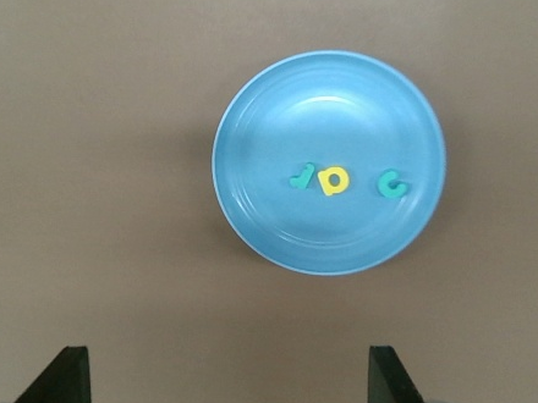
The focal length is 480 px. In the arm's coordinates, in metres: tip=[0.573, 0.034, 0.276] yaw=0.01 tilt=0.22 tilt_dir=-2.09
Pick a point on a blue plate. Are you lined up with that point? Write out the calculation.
Blue plate: at (328, 147)
Going straight down, the gripper lands at: (283, 161)
Gap right in the image ≈ 0.040 m
Gap up in the image ≈ 0.014 m
Image right, in the arm's axes = (cos(yaw), sin(yaw)) = (cos(0.01), sin(0.01)) = (1.000, 0.010)
Image up, in the arm's axes = (-sin(yaw), cos(yaw)) = (-0.010, 1.000)
Move = gap right · image right + gap up · image up = 0.040 · (1.000, 0.010) + 0.014 · (-0.010, 1.000) = (0.040, 0.014) m
New position = tip + move = (0.573, 0.034) + (0.040, 0.014) = (0.613, 0.048) m
Length of the move = √(0.040² + 0.014²) = 0.042 m
Lined up (within 0.02 m)? 0.042 ≥ 0.02, so no
